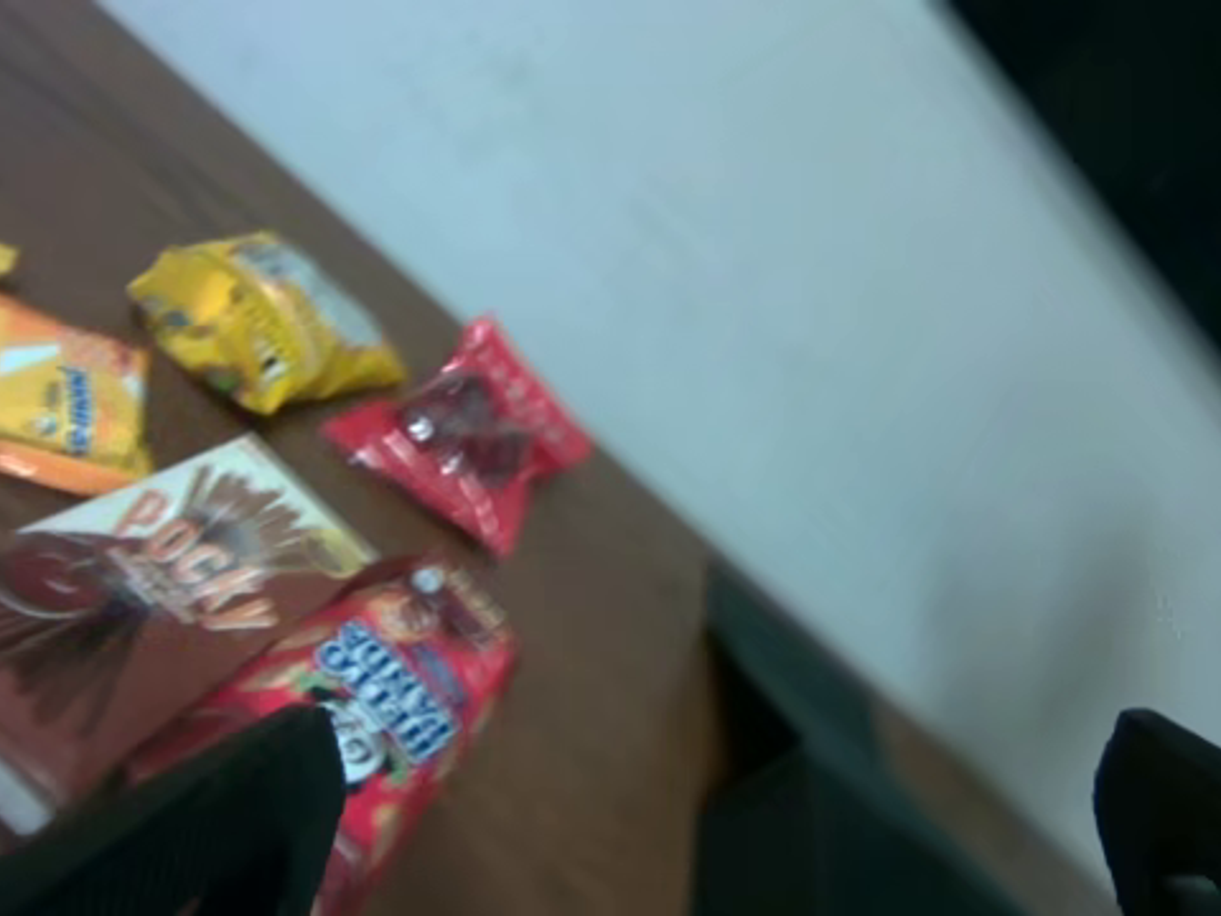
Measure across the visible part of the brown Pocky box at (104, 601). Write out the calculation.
True span ≈ 7.4 cm
Edge pixels: (42, 522), (186, 706)
Apparent span = √((186 - 42)² + (706 - 522)²) = 234 px
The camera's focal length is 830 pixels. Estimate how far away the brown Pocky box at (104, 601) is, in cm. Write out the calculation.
Distance = focal length · true span / apparent span = 830 · 7.4 / 234 = 26.2 cm
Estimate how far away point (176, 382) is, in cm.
36.1
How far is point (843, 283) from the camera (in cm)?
61.9
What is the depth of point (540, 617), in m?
0.448
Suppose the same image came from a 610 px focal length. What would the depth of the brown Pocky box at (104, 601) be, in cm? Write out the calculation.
Distance = focal length · true span / apparent span = 610 · 7.4 / 234 = 19.3 cm
